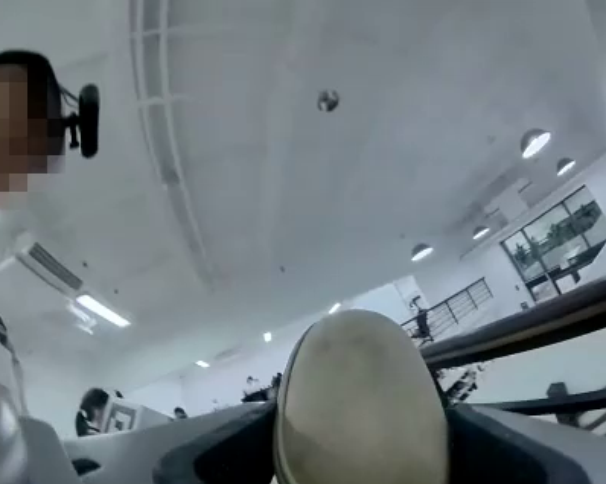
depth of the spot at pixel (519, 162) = 355 cm
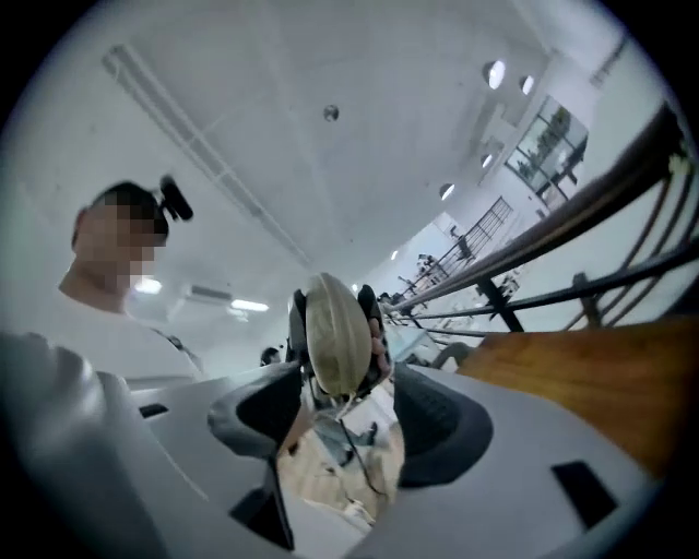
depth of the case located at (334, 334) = 12 cm
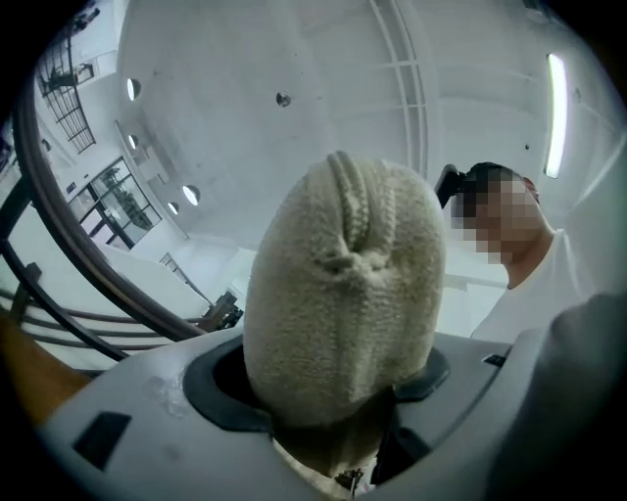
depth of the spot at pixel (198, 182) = 346 cm
